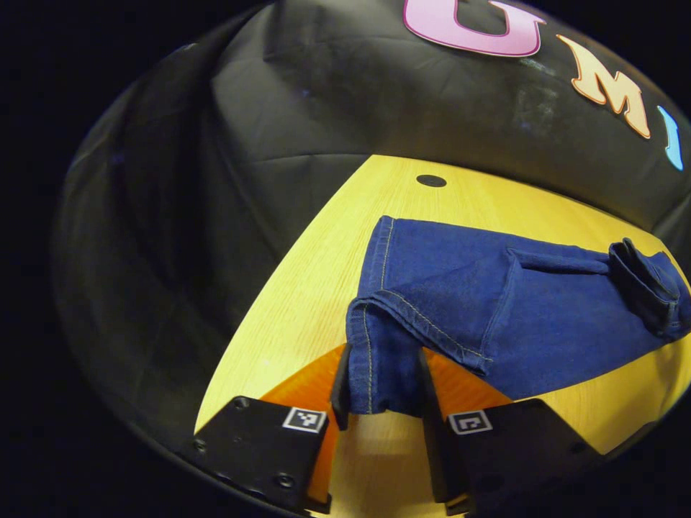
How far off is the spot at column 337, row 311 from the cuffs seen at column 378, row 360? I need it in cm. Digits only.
6.2
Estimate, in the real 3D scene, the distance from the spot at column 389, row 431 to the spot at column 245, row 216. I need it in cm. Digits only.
63.2
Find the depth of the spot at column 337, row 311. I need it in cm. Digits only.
17.7
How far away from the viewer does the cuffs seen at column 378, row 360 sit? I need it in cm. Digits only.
12.4
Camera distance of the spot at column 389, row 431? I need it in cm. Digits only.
9.7
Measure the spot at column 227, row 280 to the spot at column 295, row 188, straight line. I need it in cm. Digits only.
34.5
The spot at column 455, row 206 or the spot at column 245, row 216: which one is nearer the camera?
spot at column 455, row 206
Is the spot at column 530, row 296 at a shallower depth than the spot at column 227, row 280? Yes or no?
Yes.
